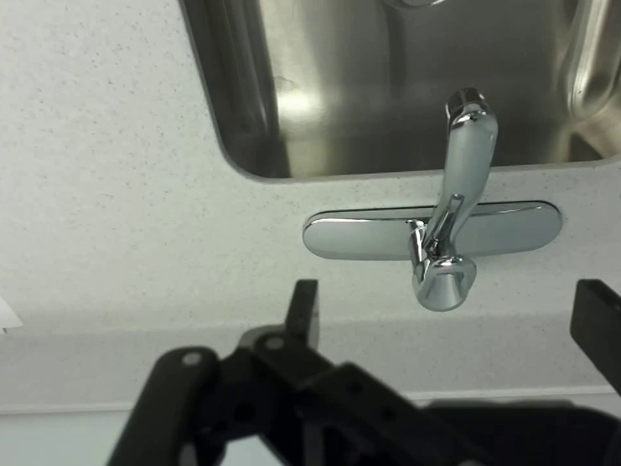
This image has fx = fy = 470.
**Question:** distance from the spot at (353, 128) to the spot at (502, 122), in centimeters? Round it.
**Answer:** ~17 cm

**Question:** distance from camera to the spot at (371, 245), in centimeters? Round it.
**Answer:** ~48 cm

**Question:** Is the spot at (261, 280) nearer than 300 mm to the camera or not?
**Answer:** Nope

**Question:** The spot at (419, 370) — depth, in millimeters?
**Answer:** ~512 mm

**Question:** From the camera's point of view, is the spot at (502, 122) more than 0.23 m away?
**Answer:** Yep

